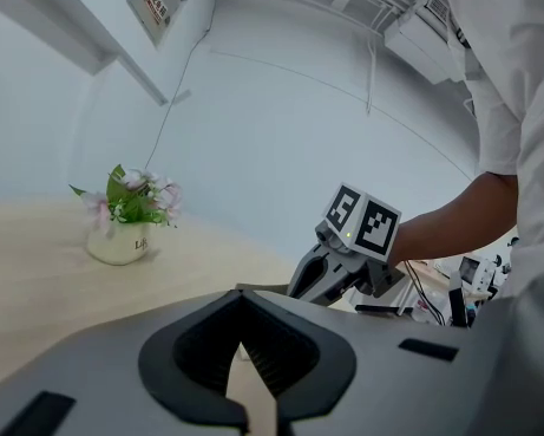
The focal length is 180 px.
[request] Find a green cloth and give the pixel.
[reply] no green cloth in view
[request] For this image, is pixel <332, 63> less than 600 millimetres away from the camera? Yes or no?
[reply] no
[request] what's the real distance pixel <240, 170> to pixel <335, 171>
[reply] 881 millimetres
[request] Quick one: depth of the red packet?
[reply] not in this picture
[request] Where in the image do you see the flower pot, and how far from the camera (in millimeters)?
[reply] <124, 233>, 236 millimetres
